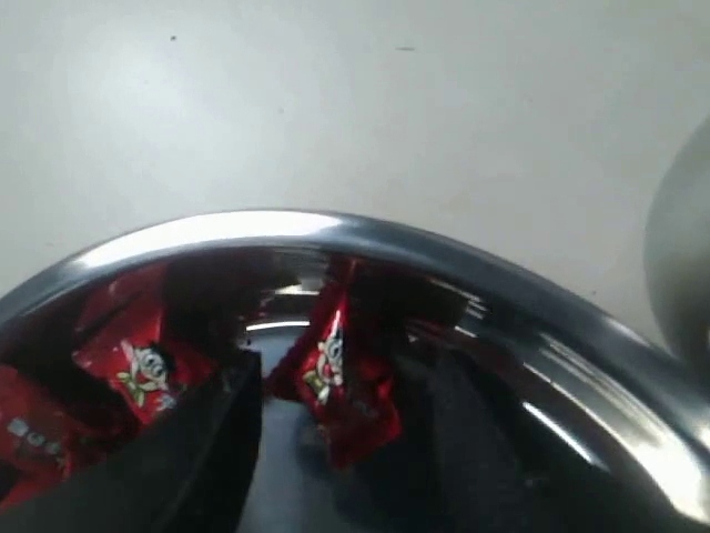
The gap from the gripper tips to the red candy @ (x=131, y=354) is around 2.4 in.
